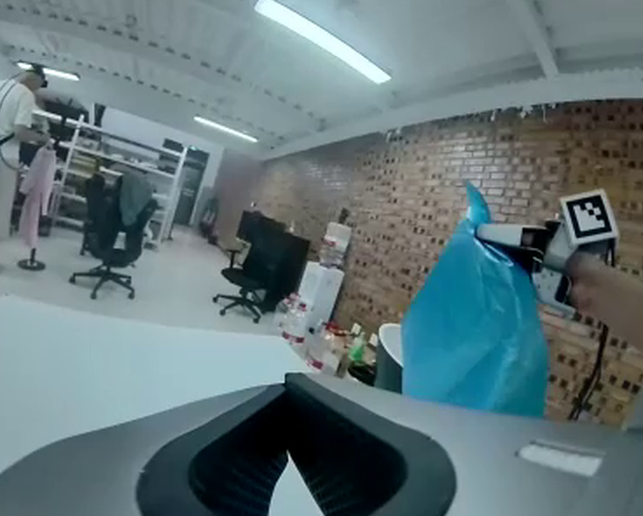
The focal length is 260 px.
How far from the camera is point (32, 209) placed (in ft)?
4.92

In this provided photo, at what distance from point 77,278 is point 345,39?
11.084 ft

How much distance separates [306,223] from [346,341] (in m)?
1.99

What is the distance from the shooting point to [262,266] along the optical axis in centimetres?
295.1

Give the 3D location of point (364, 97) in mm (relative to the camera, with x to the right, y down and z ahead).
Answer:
(553, -1862, 2784)

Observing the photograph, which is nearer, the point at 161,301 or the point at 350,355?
the point at 350,355

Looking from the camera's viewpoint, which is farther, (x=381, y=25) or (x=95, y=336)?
(x=381, y=25)

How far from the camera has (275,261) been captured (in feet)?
9.74

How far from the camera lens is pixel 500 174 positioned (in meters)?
1.67

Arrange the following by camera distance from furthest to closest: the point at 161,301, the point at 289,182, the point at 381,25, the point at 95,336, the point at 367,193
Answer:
the point at 289,182
the point at 367,193
the point at 161,301
the point at 381,25
the point at 95,336

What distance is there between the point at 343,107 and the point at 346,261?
2.03 m

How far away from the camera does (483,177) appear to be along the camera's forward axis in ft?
5.80

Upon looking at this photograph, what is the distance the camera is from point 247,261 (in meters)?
3.02

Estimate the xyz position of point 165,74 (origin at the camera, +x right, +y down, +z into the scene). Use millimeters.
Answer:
(-2244, -2745, 2928)

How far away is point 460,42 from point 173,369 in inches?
102.46

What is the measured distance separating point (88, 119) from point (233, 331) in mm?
5372

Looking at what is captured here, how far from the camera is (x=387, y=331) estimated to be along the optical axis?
1656 mm

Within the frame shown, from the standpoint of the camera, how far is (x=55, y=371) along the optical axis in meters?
0.30

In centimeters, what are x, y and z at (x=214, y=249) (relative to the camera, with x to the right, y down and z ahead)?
(-224.9, -16.6, 521.9)

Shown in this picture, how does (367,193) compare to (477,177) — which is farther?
(367,193)

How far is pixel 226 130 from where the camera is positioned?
412.1 cm

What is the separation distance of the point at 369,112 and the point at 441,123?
42.18 inches

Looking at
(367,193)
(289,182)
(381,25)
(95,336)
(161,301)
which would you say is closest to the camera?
(95,336)
